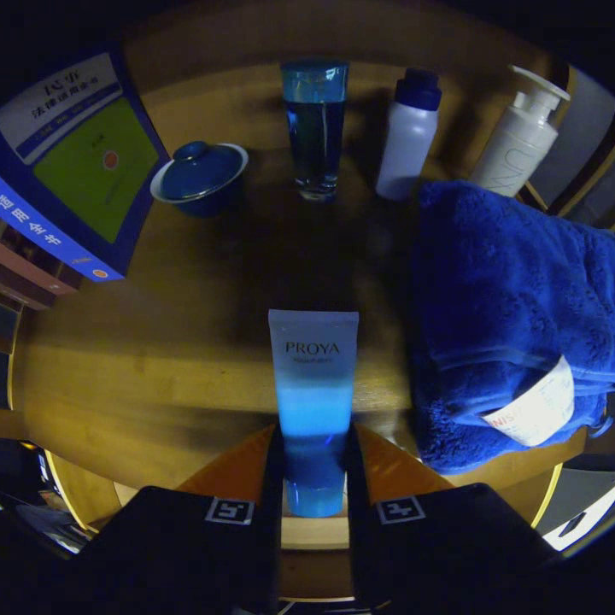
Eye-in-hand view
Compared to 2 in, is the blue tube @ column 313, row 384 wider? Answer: Nope.
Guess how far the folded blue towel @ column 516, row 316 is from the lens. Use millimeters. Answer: Somewhere near 101 mm.
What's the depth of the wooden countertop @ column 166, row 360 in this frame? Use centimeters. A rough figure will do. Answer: Roughly 17 cm.
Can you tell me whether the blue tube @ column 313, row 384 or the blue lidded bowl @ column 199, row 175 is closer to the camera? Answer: That would be the blue tube.
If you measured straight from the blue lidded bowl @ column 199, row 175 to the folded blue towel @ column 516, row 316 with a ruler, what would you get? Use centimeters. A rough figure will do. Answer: approx 22 cm
